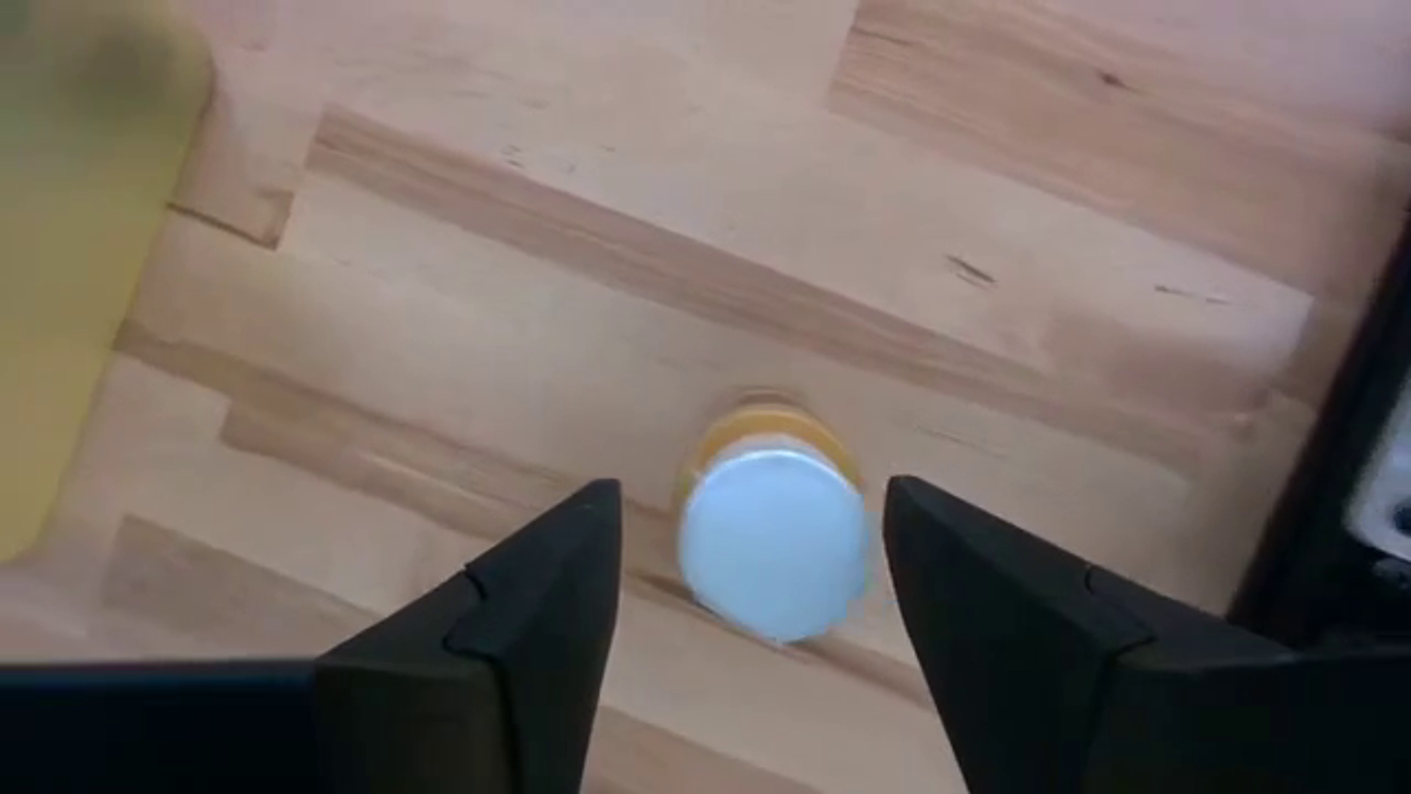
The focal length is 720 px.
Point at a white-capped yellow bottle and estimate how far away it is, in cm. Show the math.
Position in the image: (770, 537)
Endpoints: (677, 522), (867, 522)
Size in the image = 867 − 677 = 190 px
Real size ≈ 2.6 cm
Depth = focal length × real size / size in the image = 720 × 2.6 / 190 = 9.9 cm
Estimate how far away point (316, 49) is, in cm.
19.5
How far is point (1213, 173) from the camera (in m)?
0.18
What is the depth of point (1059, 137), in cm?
18.5
